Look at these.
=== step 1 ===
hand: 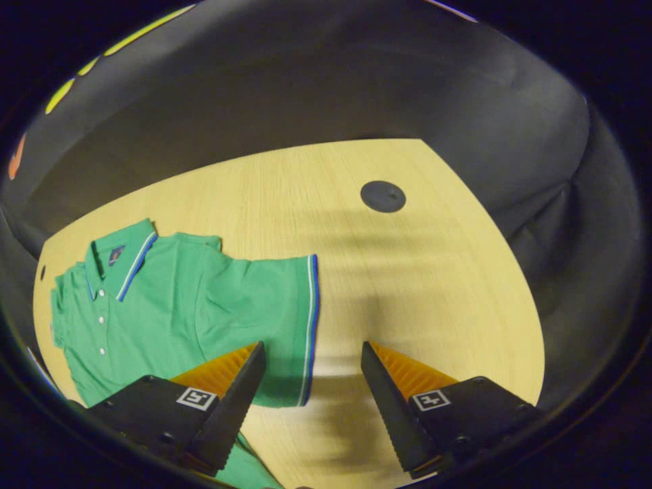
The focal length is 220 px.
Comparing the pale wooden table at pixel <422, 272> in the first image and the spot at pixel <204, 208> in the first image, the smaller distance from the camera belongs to the pale wooden table at pixel <422, 272> in the first image.
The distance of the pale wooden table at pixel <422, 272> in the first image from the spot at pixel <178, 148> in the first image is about 37cm.
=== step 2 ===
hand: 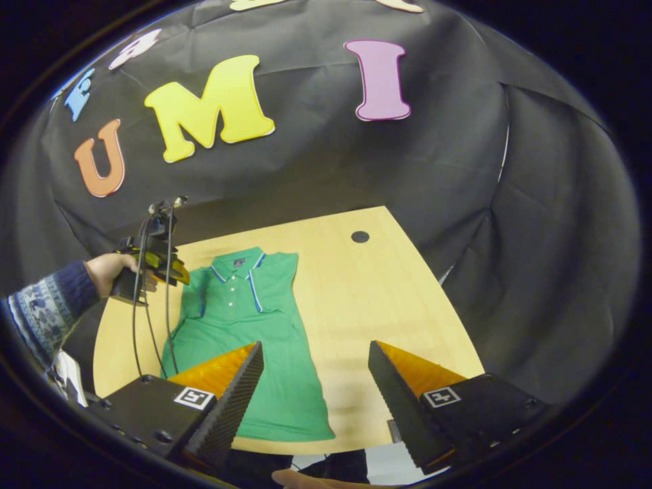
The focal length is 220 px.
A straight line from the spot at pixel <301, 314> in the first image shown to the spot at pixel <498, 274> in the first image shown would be 21cm long.
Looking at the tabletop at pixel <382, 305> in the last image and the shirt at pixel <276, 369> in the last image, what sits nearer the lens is the shirt.
